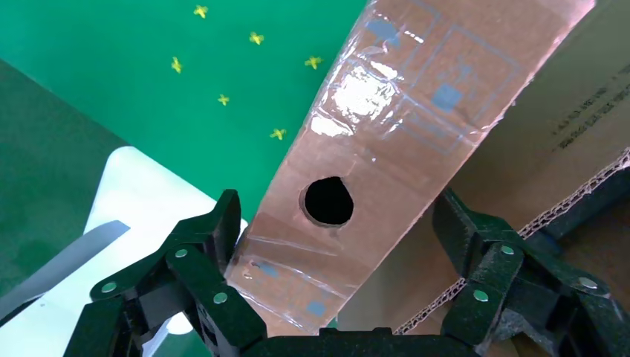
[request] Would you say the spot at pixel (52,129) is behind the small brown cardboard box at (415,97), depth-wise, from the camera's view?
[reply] yes
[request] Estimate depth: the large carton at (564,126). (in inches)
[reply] 6.2 inches
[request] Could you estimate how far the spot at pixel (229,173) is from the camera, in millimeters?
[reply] 386 millimeters
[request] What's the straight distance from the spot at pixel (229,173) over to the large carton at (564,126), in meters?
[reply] 0.322 meters
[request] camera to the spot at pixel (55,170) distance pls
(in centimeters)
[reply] 114.7 centimeters
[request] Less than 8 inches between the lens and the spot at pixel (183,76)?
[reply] no
